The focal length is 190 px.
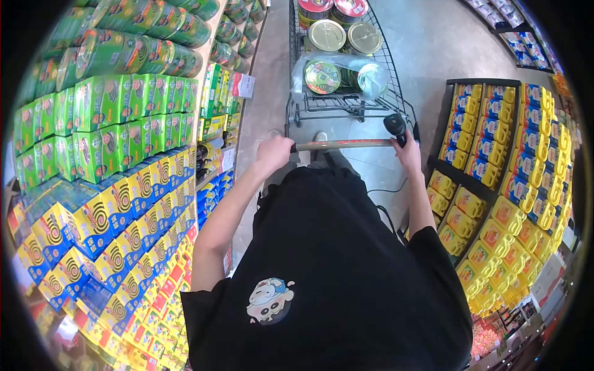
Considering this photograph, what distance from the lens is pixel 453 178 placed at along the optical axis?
1.159m

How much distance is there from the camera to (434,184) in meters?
1.287

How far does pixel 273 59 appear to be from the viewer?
1203 mm

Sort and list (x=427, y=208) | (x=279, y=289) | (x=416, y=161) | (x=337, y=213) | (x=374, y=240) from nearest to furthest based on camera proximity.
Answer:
(x=279, y=289), (x=374, y=240), (x=337, y=213), (x=427, y=208), (x=416, y=161)

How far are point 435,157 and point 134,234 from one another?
2.044 metres

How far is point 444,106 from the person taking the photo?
1202 mm

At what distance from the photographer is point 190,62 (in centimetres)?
52.5

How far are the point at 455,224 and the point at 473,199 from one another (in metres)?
0.234

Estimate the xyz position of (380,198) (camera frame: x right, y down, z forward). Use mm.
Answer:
(870, 55, 1786)

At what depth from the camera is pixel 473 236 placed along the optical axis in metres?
0.950

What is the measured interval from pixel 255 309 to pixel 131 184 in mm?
493

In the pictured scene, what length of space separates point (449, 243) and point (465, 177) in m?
0.513

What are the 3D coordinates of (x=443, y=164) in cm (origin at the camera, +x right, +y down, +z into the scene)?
(126.9, -24.1, 124.2)

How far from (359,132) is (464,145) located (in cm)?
91.5

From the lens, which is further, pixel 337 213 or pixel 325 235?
pixel 337 213

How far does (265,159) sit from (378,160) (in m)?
1.351

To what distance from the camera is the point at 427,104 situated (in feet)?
3.951

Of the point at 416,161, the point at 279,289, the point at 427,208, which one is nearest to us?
the point at 279,289

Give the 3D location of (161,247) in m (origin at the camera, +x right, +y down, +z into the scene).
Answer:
(-0.526, 0.217, 0.597)

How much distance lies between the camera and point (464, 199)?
961 millimetres

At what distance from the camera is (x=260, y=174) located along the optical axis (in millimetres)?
431

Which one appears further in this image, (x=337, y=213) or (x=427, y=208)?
(x=427, y=208)
